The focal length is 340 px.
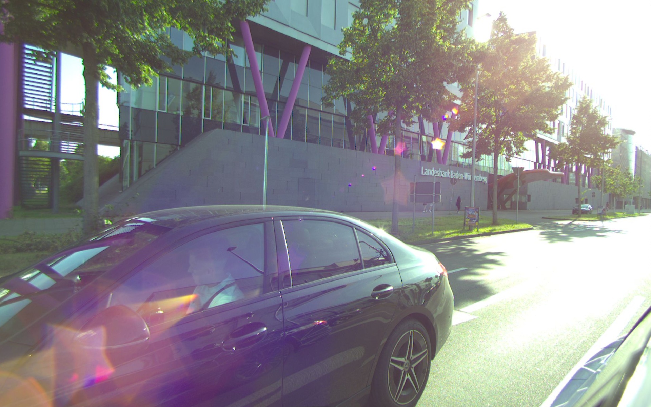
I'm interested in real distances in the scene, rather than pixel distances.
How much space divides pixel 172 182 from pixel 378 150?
17436mm

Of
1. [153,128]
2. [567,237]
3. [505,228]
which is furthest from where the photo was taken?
[153,128]

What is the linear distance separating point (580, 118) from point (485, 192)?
12.9m

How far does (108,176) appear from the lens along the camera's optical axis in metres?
29.6

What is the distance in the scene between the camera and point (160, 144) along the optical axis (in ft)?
70.6

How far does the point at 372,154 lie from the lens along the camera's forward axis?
28.7 metres

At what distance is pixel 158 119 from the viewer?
65.9 feet

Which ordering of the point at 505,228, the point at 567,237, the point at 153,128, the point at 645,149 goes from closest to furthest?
the point at 567,237, the point at 505,228, the point at 153,128, the point at 645,149

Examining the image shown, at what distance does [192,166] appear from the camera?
18997 millimetres

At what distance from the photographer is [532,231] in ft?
55.4

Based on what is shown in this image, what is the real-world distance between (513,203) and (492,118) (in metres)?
38.5

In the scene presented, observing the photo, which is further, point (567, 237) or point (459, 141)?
point (459, 141)

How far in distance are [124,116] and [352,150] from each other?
1587cm

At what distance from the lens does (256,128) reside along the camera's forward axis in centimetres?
2387

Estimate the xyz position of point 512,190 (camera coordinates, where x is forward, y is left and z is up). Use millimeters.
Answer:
(53169, -30299, 1452)

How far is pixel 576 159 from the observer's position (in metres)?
32.9

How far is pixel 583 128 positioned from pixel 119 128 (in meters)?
39.1

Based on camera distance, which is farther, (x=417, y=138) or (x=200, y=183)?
(x=417, y=138)

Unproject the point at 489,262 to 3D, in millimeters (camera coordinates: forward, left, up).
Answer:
(8349, -4169, -1490)

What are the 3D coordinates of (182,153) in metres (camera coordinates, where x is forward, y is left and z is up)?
(18.65, 7.69, 2.47)

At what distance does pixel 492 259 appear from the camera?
8.70 metres

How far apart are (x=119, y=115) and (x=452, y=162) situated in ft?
112

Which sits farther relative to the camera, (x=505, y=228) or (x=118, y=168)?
(x=118, y=168)
